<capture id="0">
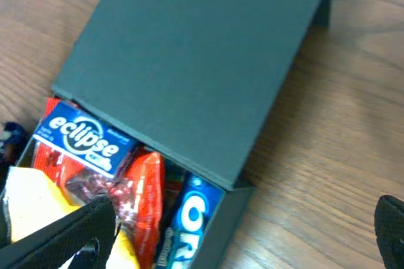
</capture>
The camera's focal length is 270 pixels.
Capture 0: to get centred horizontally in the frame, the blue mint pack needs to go right.
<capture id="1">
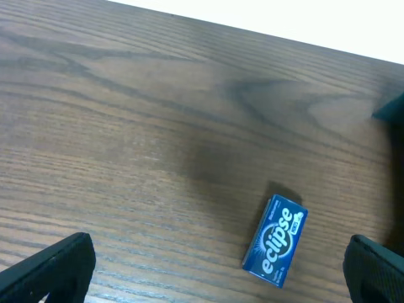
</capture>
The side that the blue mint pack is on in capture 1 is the right.
